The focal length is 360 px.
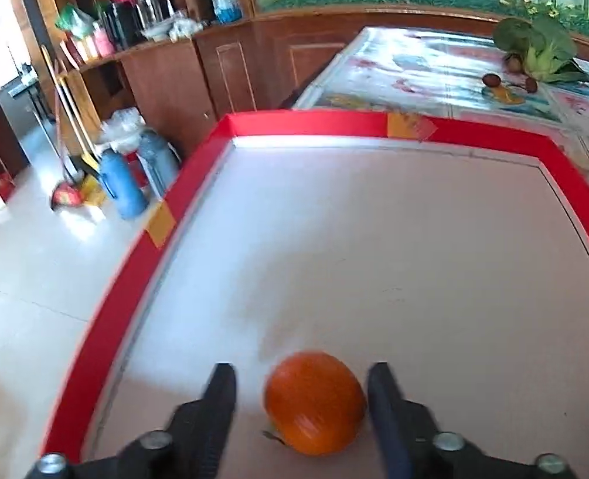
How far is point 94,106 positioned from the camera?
5.481 ft

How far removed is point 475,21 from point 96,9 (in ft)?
5.918

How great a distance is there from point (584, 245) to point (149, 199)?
1.766m

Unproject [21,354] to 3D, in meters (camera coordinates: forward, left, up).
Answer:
(1.116, 1.131, -0.432)

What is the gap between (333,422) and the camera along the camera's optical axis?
0.096m

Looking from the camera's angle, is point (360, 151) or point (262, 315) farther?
point (360, 151)

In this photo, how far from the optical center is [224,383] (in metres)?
0.098

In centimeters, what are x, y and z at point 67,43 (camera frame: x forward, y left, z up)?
(136.7, 113.7, 103.4)

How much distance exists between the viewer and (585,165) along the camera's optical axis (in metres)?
0.243

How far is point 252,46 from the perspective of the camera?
1.333 m

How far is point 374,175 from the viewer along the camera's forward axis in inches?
9.38

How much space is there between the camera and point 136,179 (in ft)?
5.274

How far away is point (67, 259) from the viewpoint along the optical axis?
1509mm

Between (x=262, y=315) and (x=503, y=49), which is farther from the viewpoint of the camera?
(x=503, y=49)

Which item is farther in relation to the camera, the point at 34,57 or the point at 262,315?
the point at 34,57

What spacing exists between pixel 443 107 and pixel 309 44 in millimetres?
1141

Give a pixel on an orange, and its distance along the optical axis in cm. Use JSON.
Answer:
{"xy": [314, 403], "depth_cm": 9.7}

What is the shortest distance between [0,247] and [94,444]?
2.469 m
